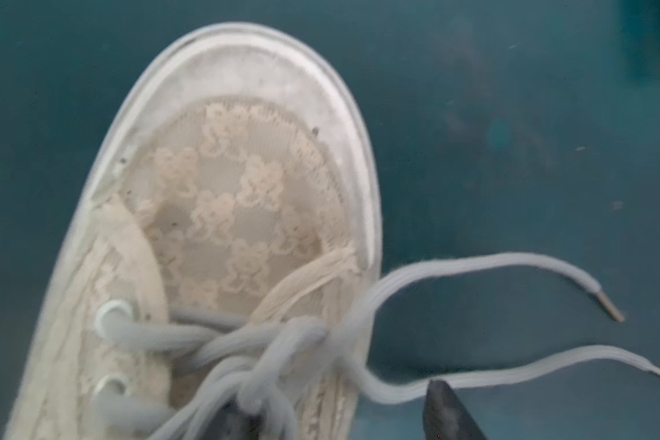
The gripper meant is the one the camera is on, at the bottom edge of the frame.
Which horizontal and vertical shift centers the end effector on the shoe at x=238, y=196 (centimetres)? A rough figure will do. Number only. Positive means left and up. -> [4, 2]
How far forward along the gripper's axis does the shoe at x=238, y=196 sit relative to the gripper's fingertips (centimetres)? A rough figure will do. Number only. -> 7
